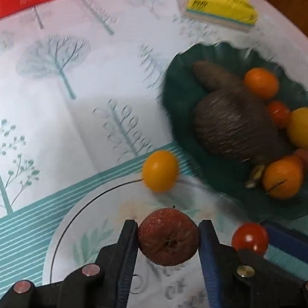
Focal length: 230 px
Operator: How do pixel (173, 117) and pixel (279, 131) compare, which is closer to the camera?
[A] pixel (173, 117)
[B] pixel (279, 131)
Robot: [A] pixel (173, 117)
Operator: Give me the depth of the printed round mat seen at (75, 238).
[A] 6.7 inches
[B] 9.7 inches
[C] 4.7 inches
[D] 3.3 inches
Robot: [A] 6.7 inches
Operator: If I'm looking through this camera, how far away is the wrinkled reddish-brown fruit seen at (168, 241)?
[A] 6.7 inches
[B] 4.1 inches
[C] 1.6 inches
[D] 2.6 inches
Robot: [B] 4.1 inches
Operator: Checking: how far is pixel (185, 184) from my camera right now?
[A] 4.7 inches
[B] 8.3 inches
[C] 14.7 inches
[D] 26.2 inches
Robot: [B] 8.3 inches
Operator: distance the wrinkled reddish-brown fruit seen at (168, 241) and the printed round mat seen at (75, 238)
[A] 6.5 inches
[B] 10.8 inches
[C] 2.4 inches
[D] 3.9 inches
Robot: [D] 3.9 inches
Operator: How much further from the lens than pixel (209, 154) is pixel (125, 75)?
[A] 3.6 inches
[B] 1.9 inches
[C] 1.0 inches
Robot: [B] 1.9 inches
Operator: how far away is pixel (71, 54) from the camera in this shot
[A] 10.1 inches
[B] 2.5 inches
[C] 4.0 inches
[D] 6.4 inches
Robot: [A] 10.1 inches
